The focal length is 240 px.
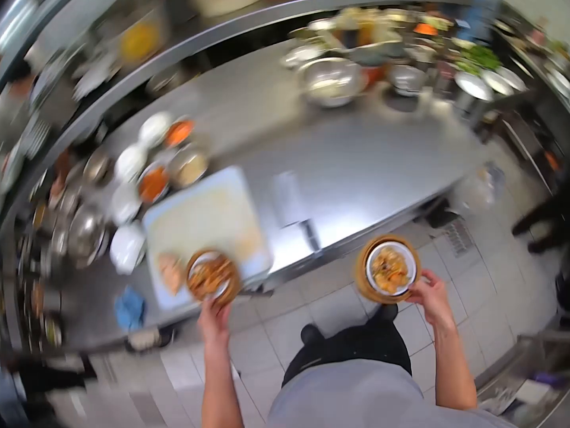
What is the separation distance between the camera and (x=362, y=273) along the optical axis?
461 mm

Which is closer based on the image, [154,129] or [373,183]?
[373,183]

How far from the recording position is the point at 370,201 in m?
0.710

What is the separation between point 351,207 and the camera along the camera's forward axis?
701 millimetres

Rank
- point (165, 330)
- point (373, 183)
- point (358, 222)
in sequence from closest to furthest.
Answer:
point (358, 222) → point (373, 183) → point (165, 330)

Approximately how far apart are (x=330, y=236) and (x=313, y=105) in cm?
47.8

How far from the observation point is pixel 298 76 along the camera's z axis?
79.6cm

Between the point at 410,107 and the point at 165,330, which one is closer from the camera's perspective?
the point at 410,107

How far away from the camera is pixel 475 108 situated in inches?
25.92

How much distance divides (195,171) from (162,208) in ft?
0.534

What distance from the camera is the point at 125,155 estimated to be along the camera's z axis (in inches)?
31.51

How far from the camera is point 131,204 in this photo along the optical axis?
2.376ft

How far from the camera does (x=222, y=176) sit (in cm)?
74.9

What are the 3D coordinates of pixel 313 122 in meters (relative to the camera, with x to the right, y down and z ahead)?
(0.094, -0.320, 0.809)

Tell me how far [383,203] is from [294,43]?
2.728 ft

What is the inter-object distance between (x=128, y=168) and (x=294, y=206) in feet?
2.140

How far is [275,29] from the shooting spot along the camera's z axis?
62.35 inches

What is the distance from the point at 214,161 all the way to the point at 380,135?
56.5cm

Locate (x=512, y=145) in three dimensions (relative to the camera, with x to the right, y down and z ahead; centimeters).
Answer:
(161.0, -50.3, 111.7)

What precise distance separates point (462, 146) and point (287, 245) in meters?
0.724

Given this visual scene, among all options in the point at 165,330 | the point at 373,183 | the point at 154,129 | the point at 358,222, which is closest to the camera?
the point at 358,222

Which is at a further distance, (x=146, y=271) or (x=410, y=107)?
(x=410, y=107)

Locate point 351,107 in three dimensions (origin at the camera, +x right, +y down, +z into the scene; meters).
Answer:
(0.232, -0.386, 0.798)
